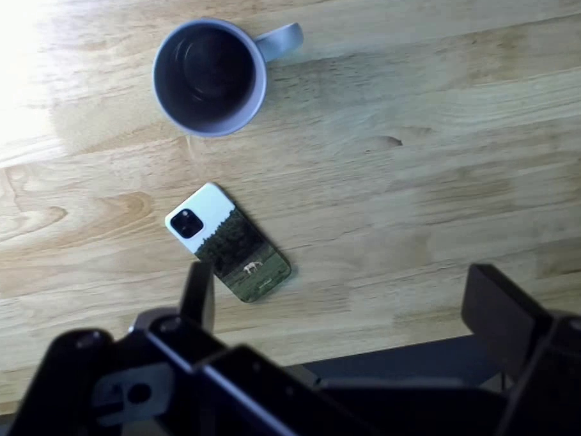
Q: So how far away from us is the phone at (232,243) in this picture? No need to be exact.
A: 53 cm
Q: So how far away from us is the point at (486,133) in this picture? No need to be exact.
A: 52 cm
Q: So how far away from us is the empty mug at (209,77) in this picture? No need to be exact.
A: 46 cm
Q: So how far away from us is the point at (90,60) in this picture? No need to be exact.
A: 44 cm
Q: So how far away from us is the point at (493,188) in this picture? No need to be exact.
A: 55 cm
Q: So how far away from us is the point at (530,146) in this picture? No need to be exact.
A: 53 cm
